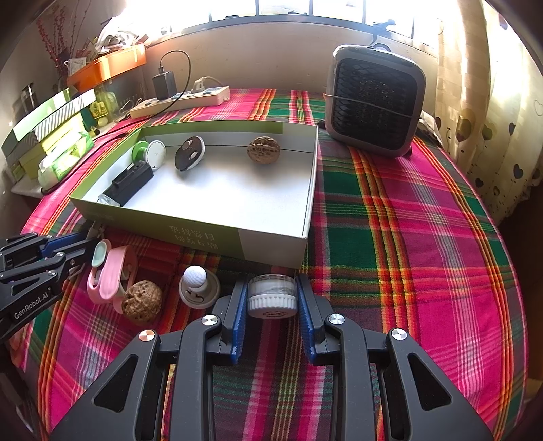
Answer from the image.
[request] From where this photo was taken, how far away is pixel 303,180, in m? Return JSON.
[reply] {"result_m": 0.190}
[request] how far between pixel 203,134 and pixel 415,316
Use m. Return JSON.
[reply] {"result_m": 0.277}
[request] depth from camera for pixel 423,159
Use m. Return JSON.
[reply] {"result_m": 0.235}
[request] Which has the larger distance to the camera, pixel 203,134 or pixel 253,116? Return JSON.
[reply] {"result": "pixel 253,116"}
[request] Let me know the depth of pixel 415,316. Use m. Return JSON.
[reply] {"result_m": 0.107}
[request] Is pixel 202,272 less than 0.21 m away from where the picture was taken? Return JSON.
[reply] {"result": true}
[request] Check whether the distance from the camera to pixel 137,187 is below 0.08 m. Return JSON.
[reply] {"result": false}
